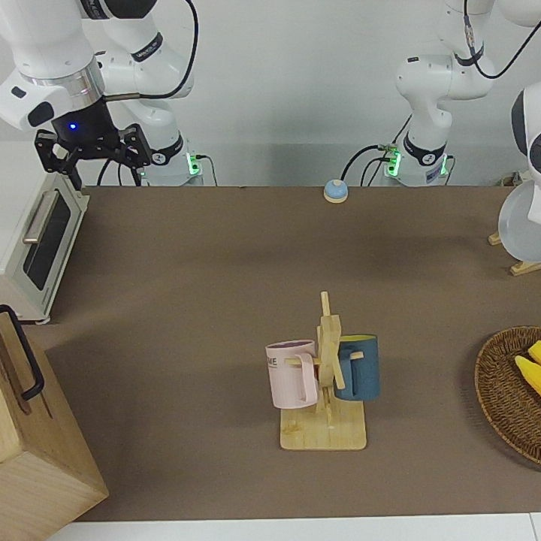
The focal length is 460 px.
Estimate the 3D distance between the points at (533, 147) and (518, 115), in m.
0.08
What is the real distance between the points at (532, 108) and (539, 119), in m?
0.03
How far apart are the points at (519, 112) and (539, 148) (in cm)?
8.9
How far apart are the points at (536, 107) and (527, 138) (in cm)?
4.5
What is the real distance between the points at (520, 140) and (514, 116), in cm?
3.9
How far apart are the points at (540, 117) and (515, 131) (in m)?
0.05
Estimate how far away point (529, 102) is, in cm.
69.6
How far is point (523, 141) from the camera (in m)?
0.71
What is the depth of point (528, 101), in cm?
69.6
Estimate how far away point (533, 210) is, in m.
0.80
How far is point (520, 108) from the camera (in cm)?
70.8
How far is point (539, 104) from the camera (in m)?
0.68
